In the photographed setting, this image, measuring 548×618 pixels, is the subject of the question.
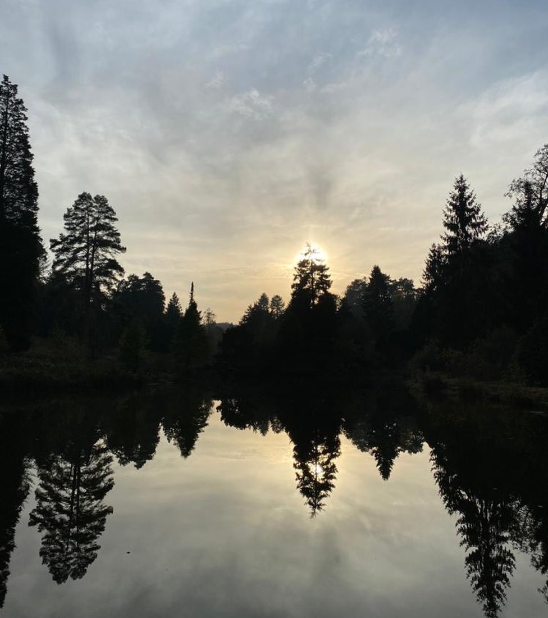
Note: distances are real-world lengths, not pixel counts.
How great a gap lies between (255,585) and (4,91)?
40720 mm

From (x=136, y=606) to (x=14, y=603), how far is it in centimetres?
118

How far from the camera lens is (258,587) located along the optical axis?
487 centimetres

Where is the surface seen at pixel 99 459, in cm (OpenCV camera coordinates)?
(-405, 350, 1096)

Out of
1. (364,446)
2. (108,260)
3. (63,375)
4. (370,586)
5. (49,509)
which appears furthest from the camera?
(108,260)

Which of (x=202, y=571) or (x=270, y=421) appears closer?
(x=202, y=571)

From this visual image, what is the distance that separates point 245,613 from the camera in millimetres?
4355

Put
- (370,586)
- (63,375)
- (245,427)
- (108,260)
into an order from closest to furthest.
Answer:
(370,586), (245,427), (63,375), (108,260)

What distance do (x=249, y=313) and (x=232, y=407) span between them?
174ft

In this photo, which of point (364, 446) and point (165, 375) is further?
point (165, 375)

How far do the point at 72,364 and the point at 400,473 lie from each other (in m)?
27.5

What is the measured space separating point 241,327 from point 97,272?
54.8 feet

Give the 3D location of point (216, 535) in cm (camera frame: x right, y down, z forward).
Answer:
(-78, 308, 643)

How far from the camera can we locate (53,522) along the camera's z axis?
6.89m

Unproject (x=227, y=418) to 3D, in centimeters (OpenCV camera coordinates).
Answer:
(-207, 483, 2086)

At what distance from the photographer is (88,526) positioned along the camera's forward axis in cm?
679

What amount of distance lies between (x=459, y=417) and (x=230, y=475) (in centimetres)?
1077

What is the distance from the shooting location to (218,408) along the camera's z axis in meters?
25.2

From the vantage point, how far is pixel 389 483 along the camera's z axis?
9.29m

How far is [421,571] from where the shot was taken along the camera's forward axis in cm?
535

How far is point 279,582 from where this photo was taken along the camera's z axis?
498cm

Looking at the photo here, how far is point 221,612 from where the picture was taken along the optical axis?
4.39 m

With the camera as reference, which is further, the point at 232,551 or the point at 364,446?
the point at 364,446
